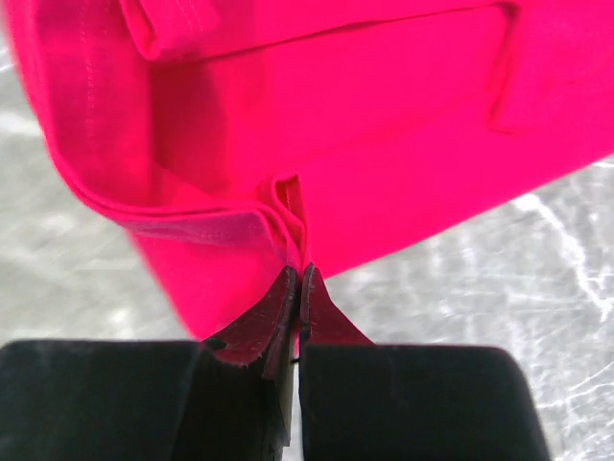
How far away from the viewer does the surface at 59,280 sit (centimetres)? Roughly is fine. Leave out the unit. 23
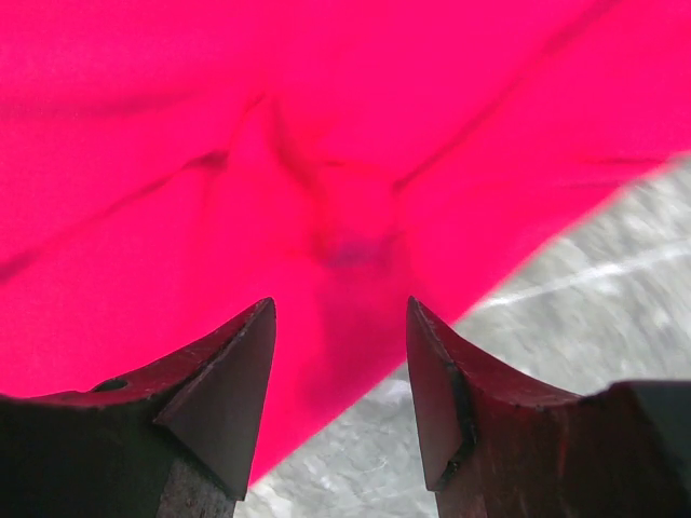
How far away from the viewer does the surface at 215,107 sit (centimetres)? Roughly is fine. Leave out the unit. 16
